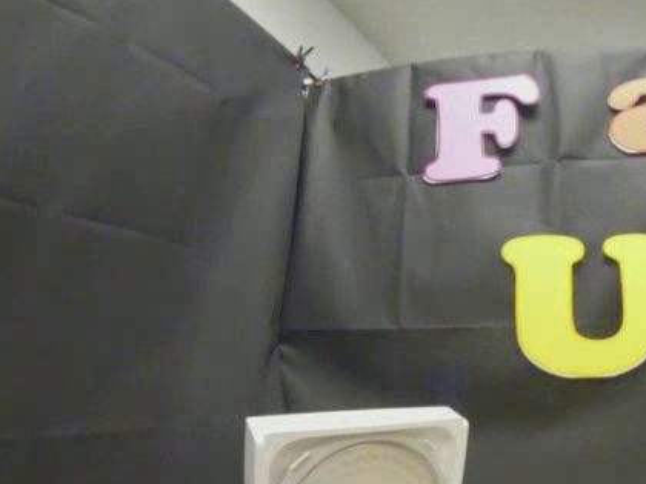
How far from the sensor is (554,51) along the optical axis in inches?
45.52

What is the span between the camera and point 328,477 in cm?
43.6

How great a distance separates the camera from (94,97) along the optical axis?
0.872 metres

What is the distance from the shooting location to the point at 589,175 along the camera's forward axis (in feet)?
3.131

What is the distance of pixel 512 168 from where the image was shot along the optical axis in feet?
3.487

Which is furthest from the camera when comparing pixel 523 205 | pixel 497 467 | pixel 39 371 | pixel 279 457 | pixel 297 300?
pixel 297 300

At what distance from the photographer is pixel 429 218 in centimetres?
112.5

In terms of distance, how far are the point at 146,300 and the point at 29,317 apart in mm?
266

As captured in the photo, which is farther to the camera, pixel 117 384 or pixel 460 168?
pixel 460 168

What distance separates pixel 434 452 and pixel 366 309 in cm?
64.1

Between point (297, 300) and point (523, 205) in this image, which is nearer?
point (523, 205)

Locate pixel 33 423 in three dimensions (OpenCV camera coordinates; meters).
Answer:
(-0.498, 0.302, 0.658)

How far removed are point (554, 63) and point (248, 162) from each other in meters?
0.860

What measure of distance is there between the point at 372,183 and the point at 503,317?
531 millimetres

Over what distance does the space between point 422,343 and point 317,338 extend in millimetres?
271

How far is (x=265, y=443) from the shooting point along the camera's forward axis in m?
0.409

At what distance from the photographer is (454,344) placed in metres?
0.968

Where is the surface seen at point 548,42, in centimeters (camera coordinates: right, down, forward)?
(131.6, -149.9, 264.6)

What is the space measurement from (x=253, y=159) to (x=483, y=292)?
716 mm

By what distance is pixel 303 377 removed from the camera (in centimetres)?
113.5

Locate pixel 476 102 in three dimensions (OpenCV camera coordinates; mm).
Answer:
(381, -430, 1206)

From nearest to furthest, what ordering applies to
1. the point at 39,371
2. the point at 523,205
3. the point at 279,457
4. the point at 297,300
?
the point at 279,457
the point at 39,371
the point at 523,205
the point at 297,300
